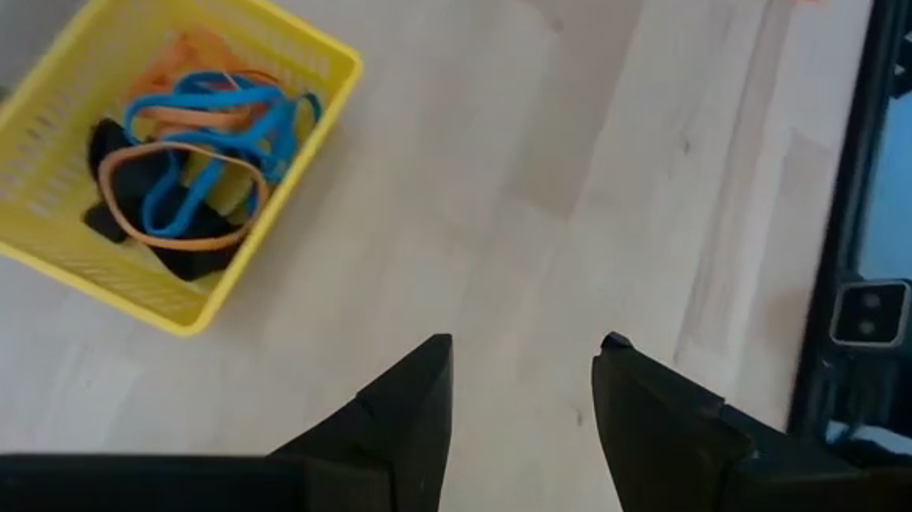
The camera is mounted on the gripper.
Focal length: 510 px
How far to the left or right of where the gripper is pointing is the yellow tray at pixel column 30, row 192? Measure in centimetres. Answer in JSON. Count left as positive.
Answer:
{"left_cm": 20.4}
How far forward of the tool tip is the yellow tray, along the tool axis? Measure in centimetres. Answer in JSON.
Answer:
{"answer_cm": 12.2}
